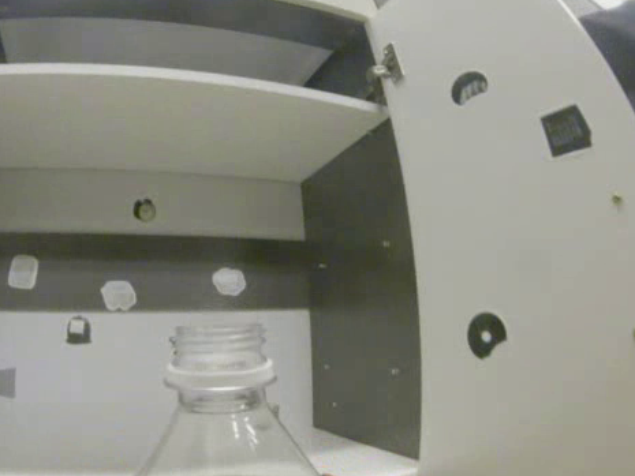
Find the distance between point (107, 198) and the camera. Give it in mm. 536
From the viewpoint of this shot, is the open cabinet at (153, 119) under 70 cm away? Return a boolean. true
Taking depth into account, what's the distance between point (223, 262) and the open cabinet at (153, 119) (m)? 0.246
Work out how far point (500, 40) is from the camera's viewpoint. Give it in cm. 32.2
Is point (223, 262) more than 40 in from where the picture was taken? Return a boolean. false
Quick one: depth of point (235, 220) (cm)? 62.1
